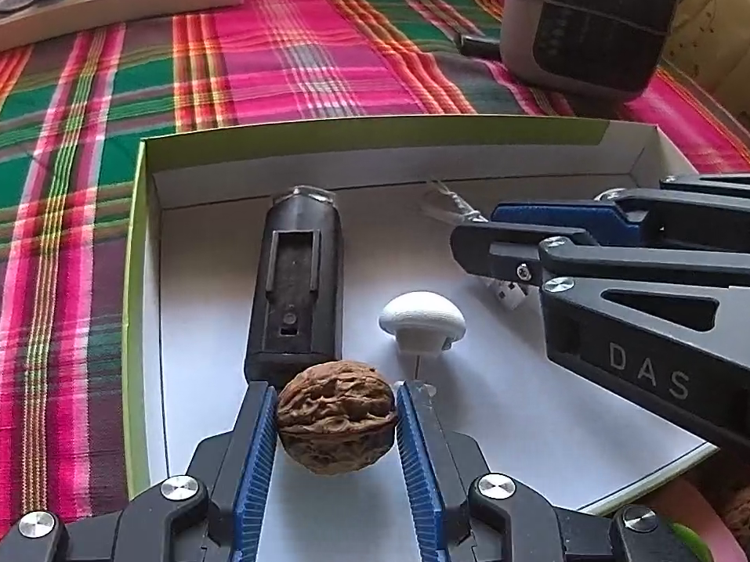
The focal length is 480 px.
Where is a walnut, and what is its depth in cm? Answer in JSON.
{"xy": [336, 416], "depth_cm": 11.0}
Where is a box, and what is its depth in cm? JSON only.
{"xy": [523, 129], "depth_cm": 18.8}
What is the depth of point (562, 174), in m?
0.214
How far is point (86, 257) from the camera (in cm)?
16.6
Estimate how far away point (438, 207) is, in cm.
19.2
